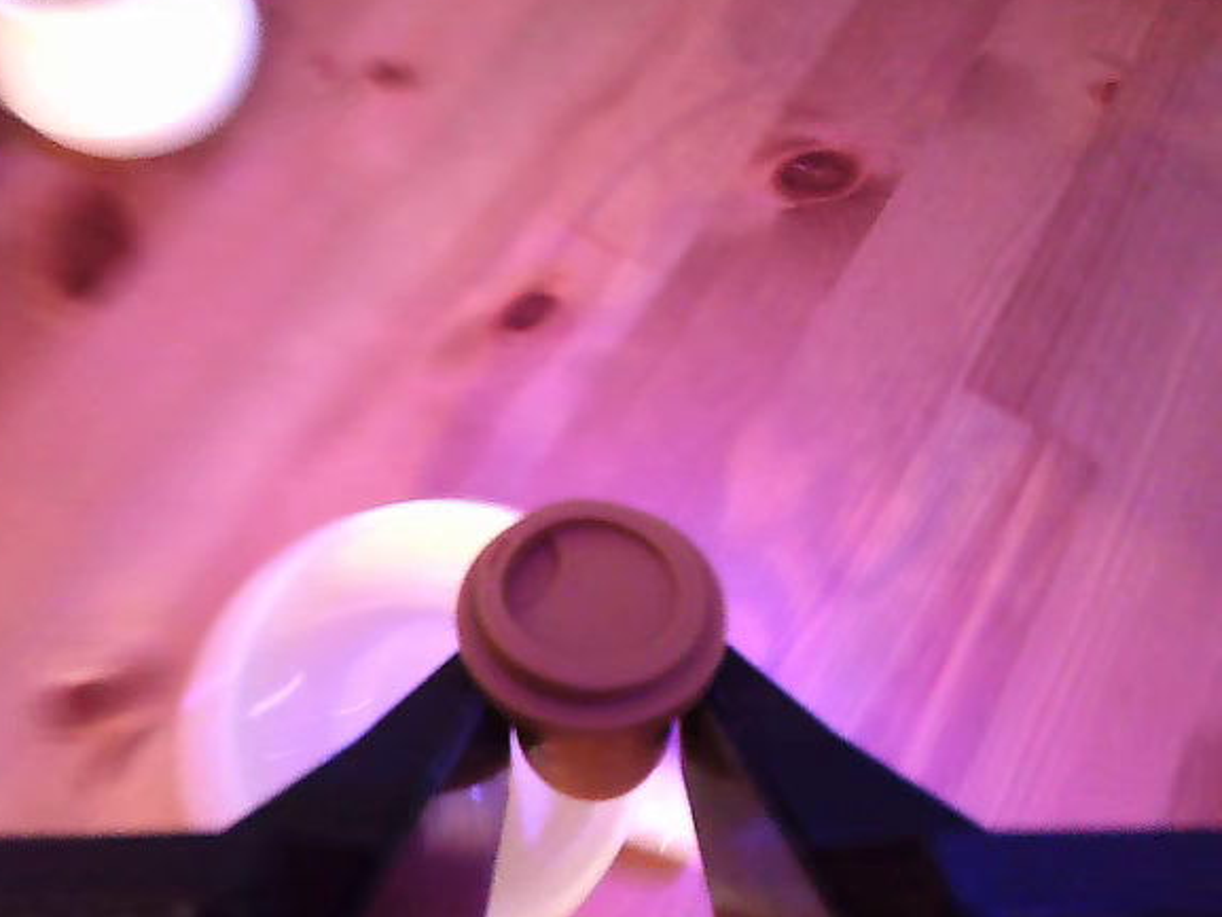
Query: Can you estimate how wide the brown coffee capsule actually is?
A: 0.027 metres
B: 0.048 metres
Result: A
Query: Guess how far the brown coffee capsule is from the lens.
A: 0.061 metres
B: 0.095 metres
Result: B
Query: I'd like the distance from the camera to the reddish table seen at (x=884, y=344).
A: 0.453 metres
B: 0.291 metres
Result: B
